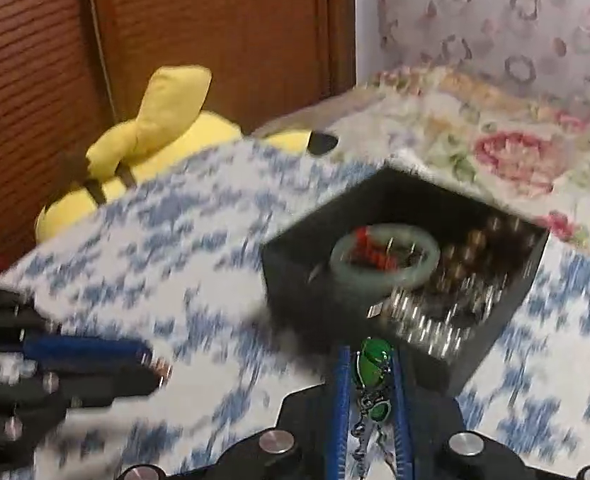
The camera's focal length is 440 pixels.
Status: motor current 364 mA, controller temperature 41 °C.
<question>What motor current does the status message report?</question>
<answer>364 mA</answer>
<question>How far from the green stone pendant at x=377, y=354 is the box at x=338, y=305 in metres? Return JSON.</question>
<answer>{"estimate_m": 0.10}</answer>
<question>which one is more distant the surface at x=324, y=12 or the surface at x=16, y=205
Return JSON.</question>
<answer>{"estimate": "surface at x=324, y=12"}</answer>
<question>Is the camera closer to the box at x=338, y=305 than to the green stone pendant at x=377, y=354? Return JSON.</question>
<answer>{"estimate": false}</answer>
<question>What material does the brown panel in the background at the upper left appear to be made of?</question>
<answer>Wood</answer>
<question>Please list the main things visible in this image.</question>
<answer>Open dark box, jewellery, yellow plush-like object, patterned fabrics, brown panel, gripper</answer>
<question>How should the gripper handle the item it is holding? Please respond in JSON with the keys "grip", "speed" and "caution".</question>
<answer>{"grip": "light but secure", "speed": "slow", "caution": "avoid snagging or pulling the dangling part"}</answer>
